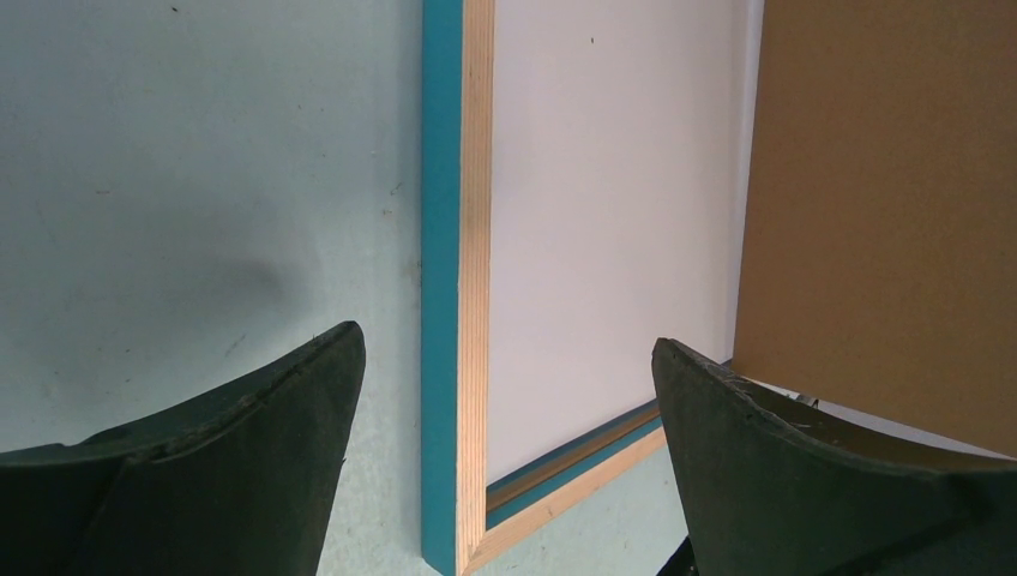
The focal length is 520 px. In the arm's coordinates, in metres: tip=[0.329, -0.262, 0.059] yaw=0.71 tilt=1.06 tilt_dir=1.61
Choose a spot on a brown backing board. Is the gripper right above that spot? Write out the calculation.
Brown backing board: pixel (888, 204)
Where the gripper would land: (399, 327)
Gap right in the image ≈ 0.313 m
Gap up in the image ≈ 0.048 m
Image right, in the arm's axes = (cos(yaw), sin(yaw)) = (cos(0.71), sin(0.71)) = (0.758, 0.652)
Image up, in the arm's axes = (-sin(yaw), cos(yaw)) = (-0.652, 0.758)
Move = gap right × image right + gap up × image up = 0.313 × (0.758, 0.652) + 0.048 × (-0.652, 0.758) = (0.206, 0.240) m
Goal = tip + move = (0.329, -0.262) + (0.206, 0.240) = (0.535, -0.022) m
Distance to move = √(0.206² + 0.240²) = 0.316 m
Lined up (within 0.02 m)? 0.316 ≥ 0.02, so no
